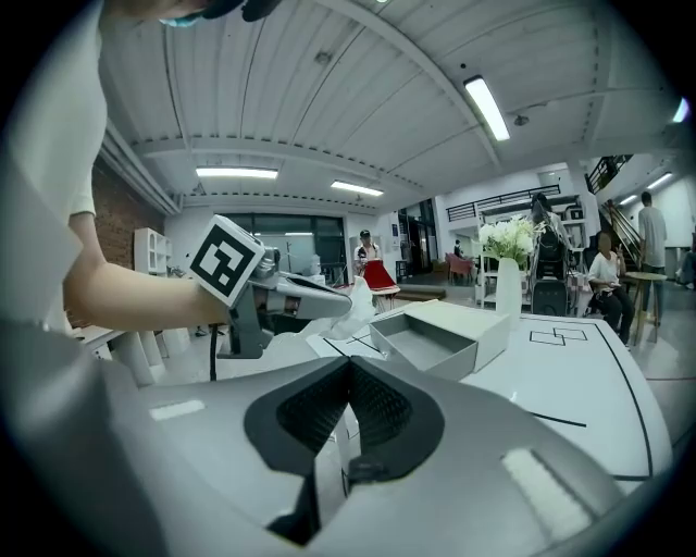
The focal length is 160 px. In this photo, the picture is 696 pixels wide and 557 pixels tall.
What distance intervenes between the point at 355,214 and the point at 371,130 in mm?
2870

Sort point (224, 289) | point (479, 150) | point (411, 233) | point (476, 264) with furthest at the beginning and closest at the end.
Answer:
1. point (411, 233)
2. point (476, 264)
3. point (479, 150)
4. point (224, 289)

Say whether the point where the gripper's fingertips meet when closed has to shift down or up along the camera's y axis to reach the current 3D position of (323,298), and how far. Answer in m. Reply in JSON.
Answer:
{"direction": "up", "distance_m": 0.027}

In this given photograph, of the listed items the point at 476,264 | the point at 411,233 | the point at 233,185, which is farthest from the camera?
the point at 411,233

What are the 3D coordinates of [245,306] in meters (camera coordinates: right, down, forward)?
(-0.107, 0.030, 0.147)

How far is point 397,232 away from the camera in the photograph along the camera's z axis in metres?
5.057

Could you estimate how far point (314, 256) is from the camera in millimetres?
3960

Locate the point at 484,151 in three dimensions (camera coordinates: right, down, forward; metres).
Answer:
(2.332, -2.180, 1.971)

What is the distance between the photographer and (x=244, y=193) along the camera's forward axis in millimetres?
3071

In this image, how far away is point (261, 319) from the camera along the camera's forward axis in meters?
0.171

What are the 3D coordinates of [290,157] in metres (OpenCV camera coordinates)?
(-0.874, -1.721, 1.990)

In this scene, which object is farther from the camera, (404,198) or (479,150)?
(404,198)

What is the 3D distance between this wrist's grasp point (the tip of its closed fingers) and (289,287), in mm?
98

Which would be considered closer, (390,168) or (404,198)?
(390,168)

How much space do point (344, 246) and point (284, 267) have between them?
1835 mm

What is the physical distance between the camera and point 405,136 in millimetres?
1931

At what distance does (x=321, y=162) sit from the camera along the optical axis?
2251mm

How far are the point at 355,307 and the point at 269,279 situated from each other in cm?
11.4

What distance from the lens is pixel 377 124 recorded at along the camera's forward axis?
1709 millimetres

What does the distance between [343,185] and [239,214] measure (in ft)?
8.477

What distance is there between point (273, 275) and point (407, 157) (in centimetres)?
329.0

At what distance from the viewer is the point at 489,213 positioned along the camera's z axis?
245.3 centimetres

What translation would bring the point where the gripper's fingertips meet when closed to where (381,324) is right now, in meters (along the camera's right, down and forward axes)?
(0.090, 0.082, 0.334)

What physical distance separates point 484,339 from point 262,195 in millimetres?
4394

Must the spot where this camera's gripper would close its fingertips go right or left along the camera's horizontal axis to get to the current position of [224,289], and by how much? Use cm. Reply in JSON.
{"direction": "left", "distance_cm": 11.4}

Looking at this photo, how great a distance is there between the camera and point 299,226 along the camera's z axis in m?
4.146

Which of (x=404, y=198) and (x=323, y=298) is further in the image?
(x=404, y=198)
